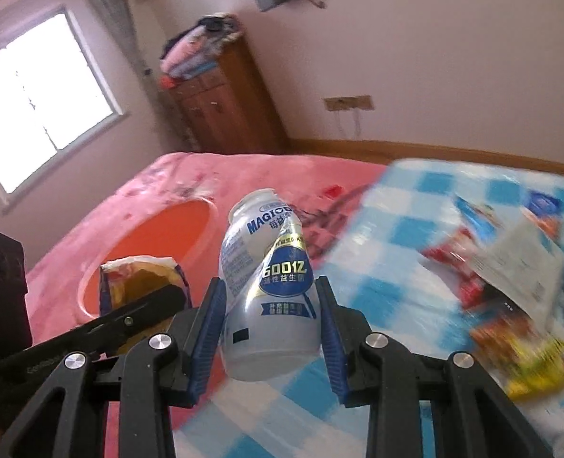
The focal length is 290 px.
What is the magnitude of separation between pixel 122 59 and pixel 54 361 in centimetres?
289.7

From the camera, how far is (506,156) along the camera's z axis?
43.20 inches

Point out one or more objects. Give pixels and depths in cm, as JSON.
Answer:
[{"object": "pink bed", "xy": [223, 178], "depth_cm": 96.6}, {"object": "blue checked cloth", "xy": [342, 417], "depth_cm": 22.2}, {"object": "bucket", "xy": [157, 249], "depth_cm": 41.1}, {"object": "white plastic drink bottle", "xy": [266, 292], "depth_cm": 10.2}, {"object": "wooden cabinet", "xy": [223, 102], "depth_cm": 191.4}, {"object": "wrapper", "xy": [143, 283], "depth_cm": 17.0}]

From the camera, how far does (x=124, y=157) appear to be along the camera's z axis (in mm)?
2370

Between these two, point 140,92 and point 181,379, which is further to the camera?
point 140,92

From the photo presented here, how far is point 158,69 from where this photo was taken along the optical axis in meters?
2.263

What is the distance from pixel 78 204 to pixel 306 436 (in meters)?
2.708

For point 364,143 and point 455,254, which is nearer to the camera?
point 455,254

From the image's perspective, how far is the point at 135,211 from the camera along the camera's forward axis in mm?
1123

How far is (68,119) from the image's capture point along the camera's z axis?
78.31 inches

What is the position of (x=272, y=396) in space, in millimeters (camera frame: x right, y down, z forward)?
(-9, 171, 264)

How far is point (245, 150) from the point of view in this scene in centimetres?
216.0

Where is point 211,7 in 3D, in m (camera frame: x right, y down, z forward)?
(-0.513, -1.619, 1.652)

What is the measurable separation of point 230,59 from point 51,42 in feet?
6.001

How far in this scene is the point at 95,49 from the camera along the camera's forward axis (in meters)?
1.876

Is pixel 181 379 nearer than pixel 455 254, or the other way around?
pixel 181 379

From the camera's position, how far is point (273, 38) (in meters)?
1.572

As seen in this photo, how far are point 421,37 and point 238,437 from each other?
148.2cm
